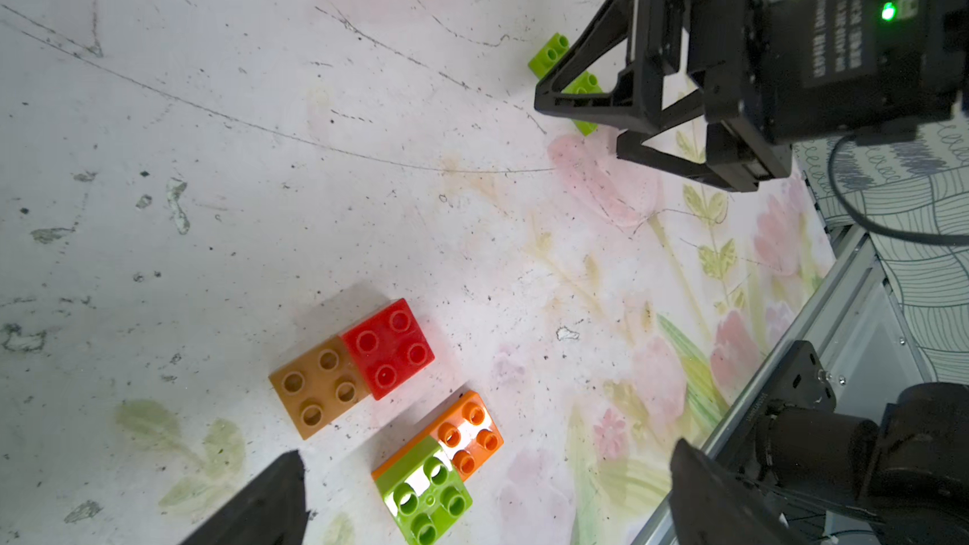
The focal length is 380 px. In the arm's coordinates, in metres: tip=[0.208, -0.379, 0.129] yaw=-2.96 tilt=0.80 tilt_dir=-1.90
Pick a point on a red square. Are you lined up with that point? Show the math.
Red square: pixel (389, 347)
Going straight down, the gripper lands at: (388, 405)
Error right in the image ≈ -0.008 m
Error up in the image ≈ 0.028 m
Image right, in the arm's axes = (cos(yaw), sin(yaw)) = (cos(-2.96), sin(-2.96)) = (-0.984, -0.181)
Image up, in the arm's axes = (-sin(yaw), cos(yaw)) = (0.181, -0.984)
Move = error right × image right + error up × image up = -0.008 × (-0.984, -0.181) + 0.028 × (0.181, -0.984) = (0.013, -0.026) m
New position = tip + move = (0.208, -0.379) + (0.013, -0.026) = (0.221, -0.405) m
Length of the move = √(0.013² + (-0.026)²) = 0.029 m
Lined up (within 0.02 m)? 0.029 ≥ 0.02, so no
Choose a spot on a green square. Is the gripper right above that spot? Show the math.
Green square: pixel (424, 495)
Going straight down, the gripper lands at: (388, 405)
Error right in the image ≈ 0.012 m
Error up in the image ≈ -0.034 m
Image right, in the arm's axes = (cos(yaw), sin(yaw)) = (cos(-2.96), sin(-2.96)) = (-0.984, -0.181)
Image up, in the arm's axes = (-sin(yaw), cos(yaw)) = (0.181, -0.984)
Move = error right × image right + error up × image up = 0.012 × (-0.984, -0.181) + (-0.034) × (0.181, -0.984) = (-0.018, 0.031) m
New position = tip + move = (0.208, -0.379) + (-0.018, 0.031) = (0.190, -0.348) m
Length of the move = √((-0.018)² + 0.031²) = 0.036 m
Lined up (within 0.02 m)? 0.036 ≥ 0.02, so no
